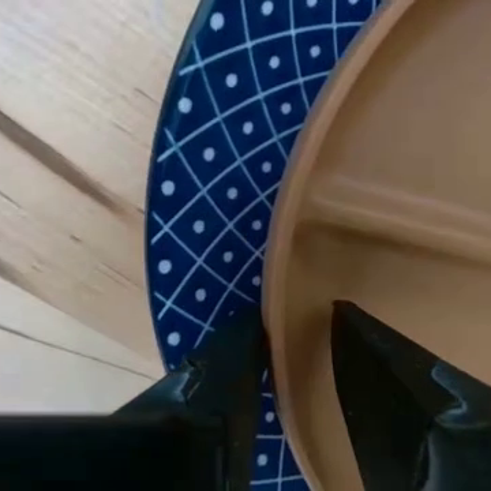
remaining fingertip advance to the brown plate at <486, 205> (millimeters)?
8 mm.
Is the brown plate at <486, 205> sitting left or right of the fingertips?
Right.
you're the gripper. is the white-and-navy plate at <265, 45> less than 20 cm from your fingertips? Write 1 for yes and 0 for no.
1
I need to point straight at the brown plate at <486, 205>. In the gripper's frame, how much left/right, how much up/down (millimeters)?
Right 45 mm, up 27 mm.
